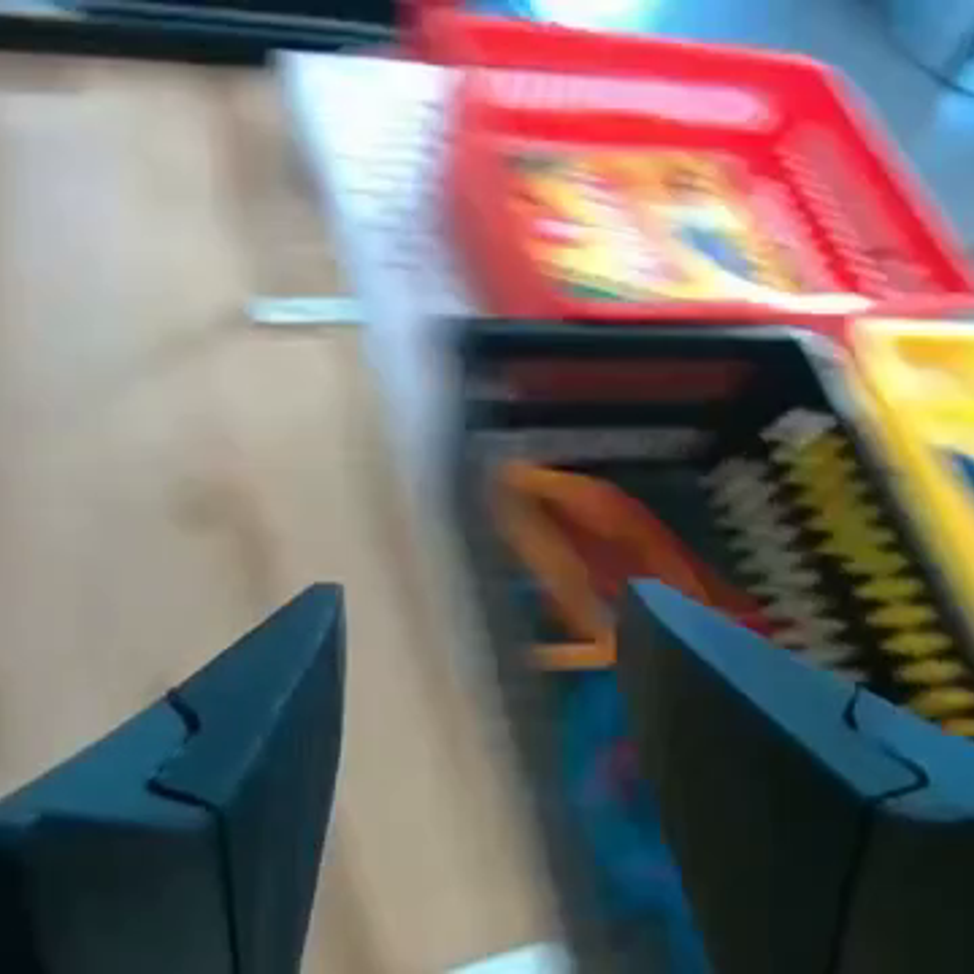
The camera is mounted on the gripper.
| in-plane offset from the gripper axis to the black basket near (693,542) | right by 2.5 in, down by 1.7 in |
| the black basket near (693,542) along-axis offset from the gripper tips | 4.8 in |
